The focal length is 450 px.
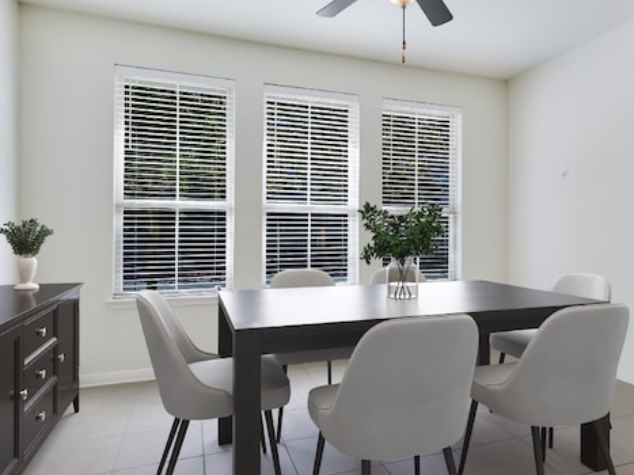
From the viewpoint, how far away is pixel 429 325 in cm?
137

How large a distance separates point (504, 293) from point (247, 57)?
114 inches

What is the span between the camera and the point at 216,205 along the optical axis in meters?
3.91

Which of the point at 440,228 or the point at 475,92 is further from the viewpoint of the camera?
the point at 475,92

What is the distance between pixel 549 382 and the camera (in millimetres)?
1608

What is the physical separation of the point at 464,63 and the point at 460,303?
3.08m

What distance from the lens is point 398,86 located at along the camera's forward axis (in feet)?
14.3

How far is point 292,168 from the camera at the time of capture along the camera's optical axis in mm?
4120

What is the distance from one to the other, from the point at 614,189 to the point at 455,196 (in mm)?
1533

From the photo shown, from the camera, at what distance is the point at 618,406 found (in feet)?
9.49

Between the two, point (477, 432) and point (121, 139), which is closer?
point (477, 432)

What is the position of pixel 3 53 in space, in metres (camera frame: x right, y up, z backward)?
(-2.04, 1.21, -3.19)

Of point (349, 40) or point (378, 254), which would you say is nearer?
point (378, 254)

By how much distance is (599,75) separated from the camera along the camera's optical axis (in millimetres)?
3583

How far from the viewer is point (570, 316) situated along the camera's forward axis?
1530 millimetres

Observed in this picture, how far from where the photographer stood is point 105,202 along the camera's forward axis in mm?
3670

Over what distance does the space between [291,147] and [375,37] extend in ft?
3.86

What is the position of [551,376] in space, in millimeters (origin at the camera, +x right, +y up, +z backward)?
(869, -515, -1601)

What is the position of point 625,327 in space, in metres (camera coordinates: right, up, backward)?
(1.17, -0.34, -1.61)

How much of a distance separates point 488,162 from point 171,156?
10.2 ft

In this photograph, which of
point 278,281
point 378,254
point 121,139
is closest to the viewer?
point 378,254

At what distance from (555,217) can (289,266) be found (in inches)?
99.8

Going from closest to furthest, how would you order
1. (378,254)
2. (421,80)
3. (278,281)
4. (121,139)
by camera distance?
(378,254)
(278,281)
(121,139)
(421,80)
